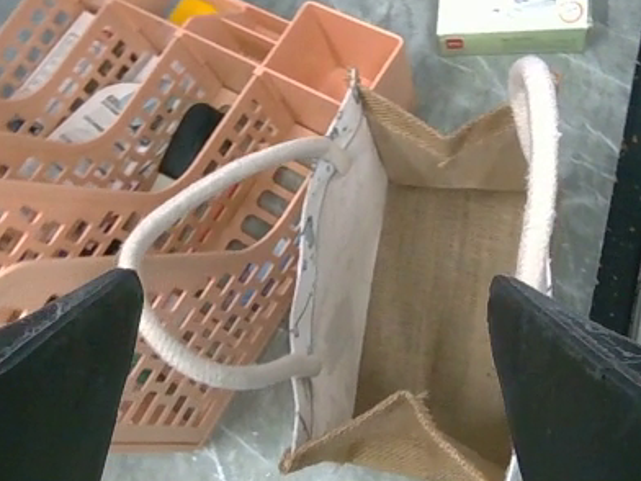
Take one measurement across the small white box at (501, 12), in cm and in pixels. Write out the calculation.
True size ≈ 11.1 cm
Endpoints: (438, 15), (590, 9)
Size in the image = √((590 - 438)² + (15 - 9)²) = 152 px
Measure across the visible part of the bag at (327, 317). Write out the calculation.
True size ≈ 20.4 cm
Endpoints: (305, 467), (362, 87)
Size in the image = √((362 - 305)² + (467 - 87)²) = 384 px
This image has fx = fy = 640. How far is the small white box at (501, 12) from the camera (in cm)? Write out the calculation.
Distance from the camera = focal length × true size / size in the image = 640 × 11.1 / 152 = 46.7 cm
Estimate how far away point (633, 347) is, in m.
0.10
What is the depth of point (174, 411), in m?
0.42
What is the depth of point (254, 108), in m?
0.48
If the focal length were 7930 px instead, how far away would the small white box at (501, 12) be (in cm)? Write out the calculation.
Distance from the camera = focal length × true size / size in the image = 7930 × 11.1 / 152 = 579.1 cm
